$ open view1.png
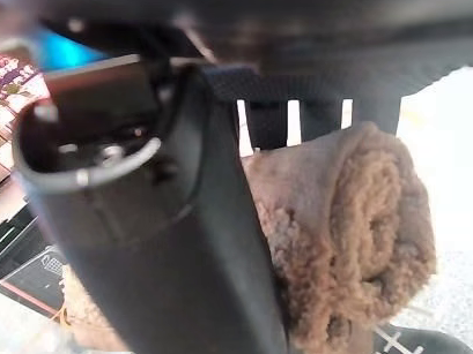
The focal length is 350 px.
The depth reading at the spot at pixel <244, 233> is 7.0 cm.
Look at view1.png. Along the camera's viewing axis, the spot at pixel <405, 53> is 5.2 cm out.
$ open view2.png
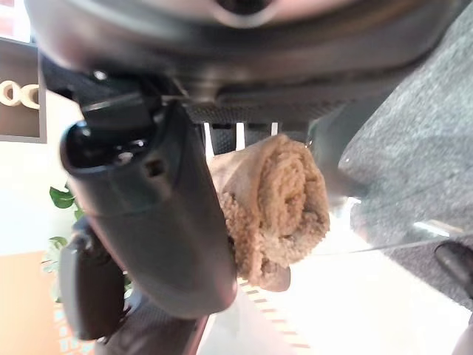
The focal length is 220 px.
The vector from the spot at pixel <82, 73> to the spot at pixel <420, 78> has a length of 65.1 cm.
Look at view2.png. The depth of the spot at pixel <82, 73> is 5.1 cm.
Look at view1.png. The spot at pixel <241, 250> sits 6.8 cm from the camera.
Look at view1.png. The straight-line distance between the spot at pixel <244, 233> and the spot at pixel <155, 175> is 2.3 cm.
